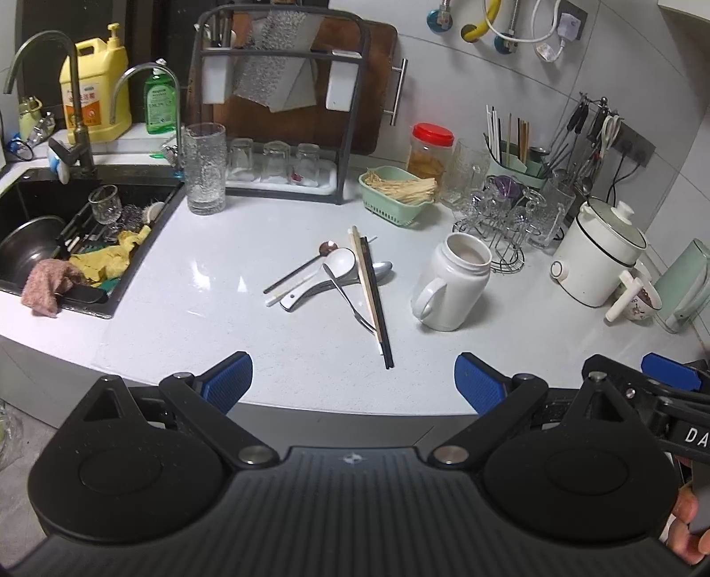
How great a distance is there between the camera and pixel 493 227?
2.127 ft

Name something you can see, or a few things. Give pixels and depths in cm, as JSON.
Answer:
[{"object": "counter", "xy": [200, 275], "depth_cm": 46.4}, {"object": "white jug", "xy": [453, 289], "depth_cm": 41.6}, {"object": "white spoon", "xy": [341, 259], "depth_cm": 51.2}]

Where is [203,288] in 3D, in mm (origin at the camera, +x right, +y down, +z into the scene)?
(-218, 13, 448)

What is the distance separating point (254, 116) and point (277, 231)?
26.5 cm

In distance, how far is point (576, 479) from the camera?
0.145ft

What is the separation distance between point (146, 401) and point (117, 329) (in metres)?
0.385

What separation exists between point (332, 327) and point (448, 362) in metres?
0.166

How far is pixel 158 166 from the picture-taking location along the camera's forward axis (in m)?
0.677

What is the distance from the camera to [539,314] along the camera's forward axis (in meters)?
0.542

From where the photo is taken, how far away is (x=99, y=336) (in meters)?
0.349

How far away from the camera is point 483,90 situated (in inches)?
25.01

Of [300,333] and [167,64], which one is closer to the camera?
[300,333]

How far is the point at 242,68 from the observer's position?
0.467 metres

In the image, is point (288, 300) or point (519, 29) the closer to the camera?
point (288, 300)

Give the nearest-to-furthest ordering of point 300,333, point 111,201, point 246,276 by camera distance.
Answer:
point 300,333, point 246,276, point 111,201

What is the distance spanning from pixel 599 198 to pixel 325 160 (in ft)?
2.755

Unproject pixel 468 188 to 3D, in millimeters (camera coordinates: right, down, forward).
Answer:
(237, -189, 648)

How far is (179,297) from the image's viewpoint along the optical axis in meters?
0.428
